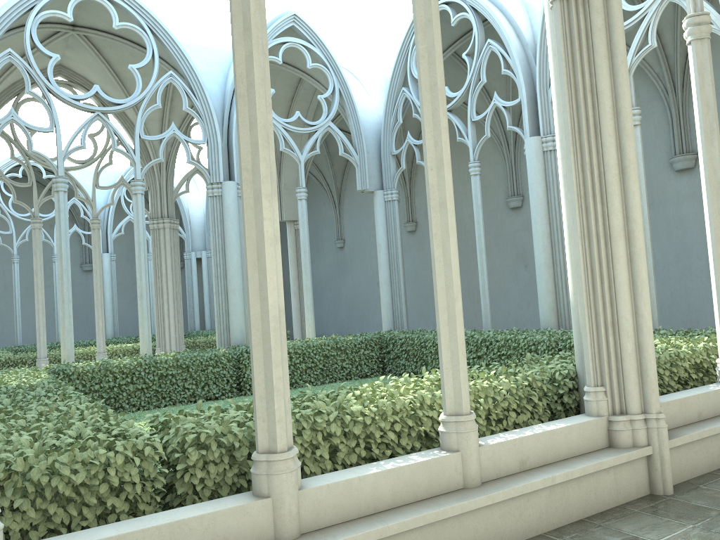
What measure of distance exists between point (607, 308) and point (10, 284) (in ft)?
85.4

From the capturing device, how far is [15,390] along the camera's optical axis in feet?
21.4

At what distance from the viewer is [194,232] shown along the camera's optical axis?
82.9 feet

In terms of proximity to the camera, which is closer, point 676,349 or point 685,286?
point 676,349

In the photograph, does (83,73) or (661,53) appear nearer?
(661,53)

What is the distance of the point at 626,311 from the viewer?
4692 millimetres

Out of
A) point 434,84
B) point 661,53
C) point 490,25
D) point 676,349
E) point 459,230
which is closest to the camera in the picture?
point 434,84

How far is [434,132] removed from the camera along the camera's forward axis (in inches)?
160

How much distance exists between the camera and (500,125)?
16337 millimetres

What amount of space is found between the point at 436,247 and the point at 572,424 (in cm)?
167

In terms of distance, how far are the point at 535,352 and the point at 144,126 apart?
36.5ft

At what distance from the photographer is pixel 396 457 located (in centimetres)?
387

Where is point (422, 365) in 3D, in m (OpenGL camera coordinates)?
(1.19, -1.80, -11.77)

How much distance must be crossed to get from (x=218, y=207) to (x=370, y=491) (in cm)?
925

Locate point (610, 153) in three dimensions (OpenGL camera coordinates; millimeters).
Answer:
(1914, 888, -4760)

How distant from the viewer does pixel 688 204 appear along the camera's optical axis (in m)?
12.6

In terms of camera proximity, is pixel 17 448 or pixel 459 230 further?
pixel 459 230

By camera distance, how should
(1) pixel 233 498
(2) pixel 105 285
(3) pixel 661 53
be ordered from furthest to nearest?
(2) pixel 105 285
(3) pixel 661 53
(1) pixel 233 498

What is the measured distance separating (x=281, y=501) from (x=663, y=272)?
39.3ft

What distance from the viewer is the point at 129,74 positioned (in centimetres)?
1462

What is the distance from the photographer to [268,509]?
3.21 m

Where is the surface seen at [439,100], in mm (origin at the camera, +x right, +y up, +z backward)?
(519, 1104, -4054)

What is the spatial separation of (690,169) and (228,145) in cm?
925
